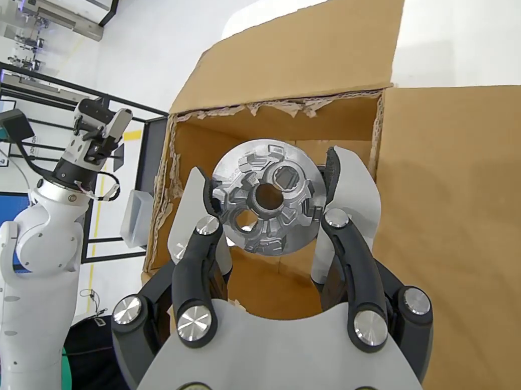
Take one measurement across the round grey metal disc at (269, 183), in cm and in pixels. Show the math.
Real span: about 5.8 cm
Edges: (269, 139), (269, 255)
Span in the image = 255 - 139 = 116 px
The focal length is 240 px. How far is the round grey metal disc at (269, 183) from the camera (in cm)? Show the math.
Depth = focal length * real span / span in the image = 240 * 5.8 / 116 = 12.0 cm
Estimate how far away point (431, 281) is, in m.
0.142
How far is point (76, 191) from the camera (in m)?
0.379
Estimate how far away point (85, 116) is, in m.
0.390
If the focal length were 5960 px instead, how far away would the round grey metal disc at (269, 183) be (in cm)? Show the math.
Depth = focal length * real span / span in the image = 5960 * 5.8 / 116 = 298.0 cm
